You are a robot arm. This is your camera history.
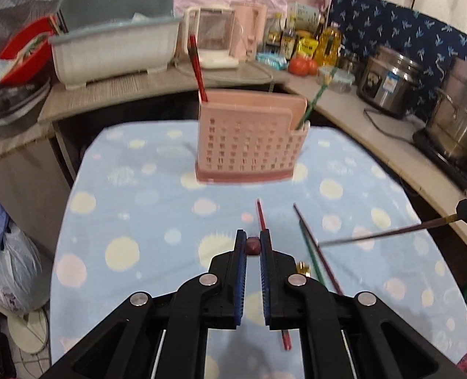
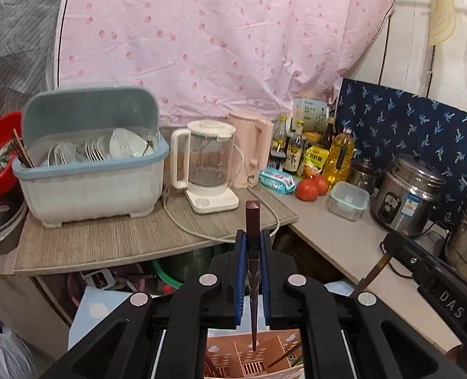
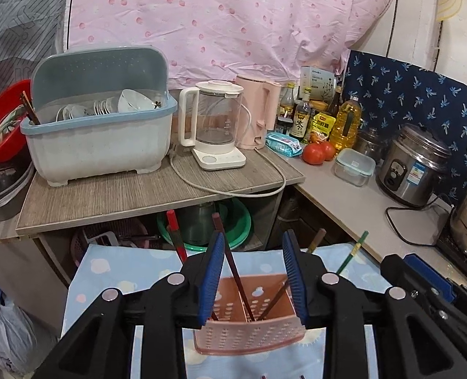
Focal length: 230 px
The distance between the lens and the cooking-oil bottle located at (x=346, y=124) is 80 centimetres.
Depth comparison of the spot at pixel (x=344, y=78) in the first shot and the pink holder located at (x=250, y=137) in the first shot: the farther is the spot at pixel (x=344, y=78) in the first shot.
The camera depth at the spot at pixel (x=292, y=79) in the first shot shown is 79 centimetres.
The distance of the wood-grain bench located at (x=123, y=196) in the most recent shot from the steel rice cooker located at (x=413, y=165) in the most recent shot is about 85 centimetres.
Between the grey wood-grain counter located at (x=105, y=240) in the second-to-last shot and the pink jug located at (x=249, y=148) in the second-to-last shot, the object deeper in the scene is the pink jug.
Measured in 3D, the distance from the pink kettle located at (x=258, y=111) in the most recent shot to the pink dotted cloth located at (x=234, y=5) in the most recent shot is 41 centimetres.
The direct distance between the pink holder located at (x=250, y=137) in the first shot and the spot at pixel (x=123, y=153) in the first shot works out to 27 centimetres.
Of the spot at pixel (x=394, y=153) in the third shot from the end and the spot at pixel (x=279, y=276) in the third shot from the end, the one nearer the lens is the spot at pixel (x=279, y=276) in the third shot from the end.
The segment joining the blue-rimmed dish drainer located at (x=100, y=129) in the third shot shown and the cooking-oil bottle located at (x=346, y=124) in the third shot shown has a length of 85 centimetres.
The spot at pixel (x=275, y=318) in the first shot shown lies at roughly 6 centimetres from the camera.
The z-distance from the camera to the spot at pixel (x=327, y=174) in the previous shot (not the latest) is 89 centimetres.
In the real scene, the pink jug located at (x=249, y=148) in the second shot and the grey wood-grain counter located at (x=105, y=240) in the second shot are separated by 50 centimetres, point to point.
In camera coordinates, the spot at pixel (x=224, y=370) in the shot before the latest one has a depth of 30 centimetres.
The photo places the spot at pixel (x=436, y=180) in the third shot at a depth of 55 centimetres.
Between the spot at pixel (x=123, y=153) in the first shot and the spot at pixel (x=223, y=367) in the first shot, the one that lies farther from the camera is the spot at pixel (x=123, y=153) in the first shot.
